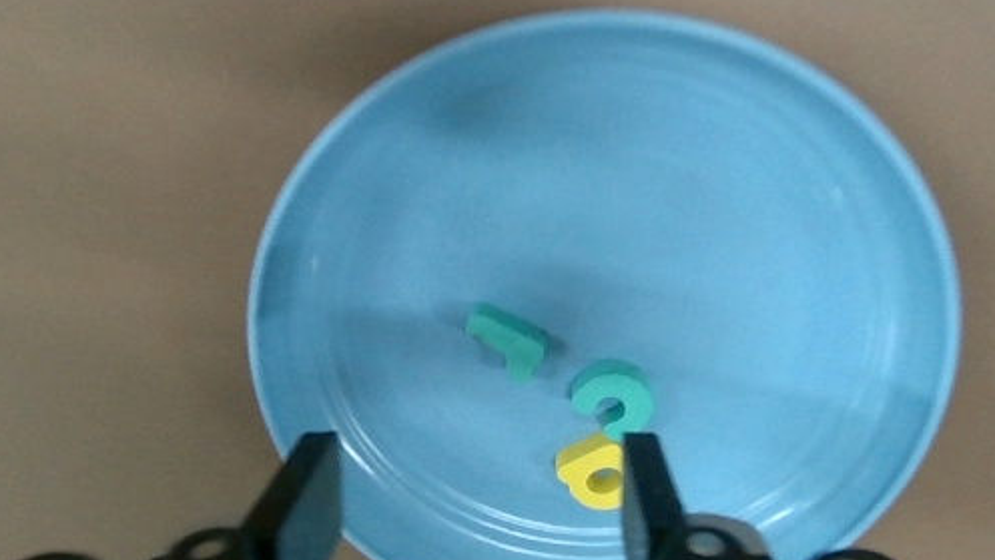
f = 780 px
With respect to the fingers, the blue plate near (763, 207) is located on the right.
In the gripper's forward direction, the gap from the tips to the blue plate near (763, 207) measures 6.3 centimetres.
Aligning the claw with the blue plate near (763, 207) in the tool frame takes 7.8 centimetres to the right and 4.8 centimetres up.
